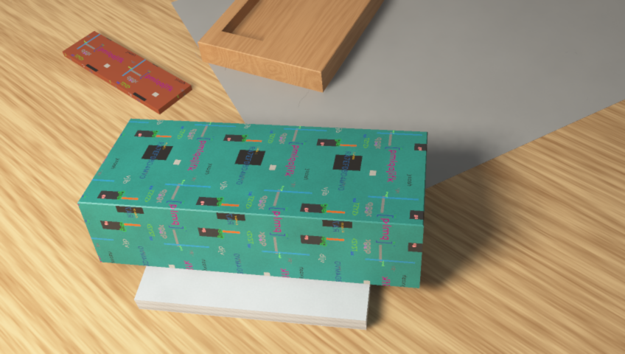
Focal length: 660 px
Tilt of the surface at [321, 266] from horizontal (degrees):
81
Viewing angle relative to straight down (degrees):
41
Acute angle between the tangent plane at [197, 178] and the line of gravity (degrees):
81
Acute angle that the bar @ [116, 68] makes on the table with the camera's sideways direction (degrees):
40
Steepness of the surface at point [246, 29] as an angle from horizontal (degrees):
0
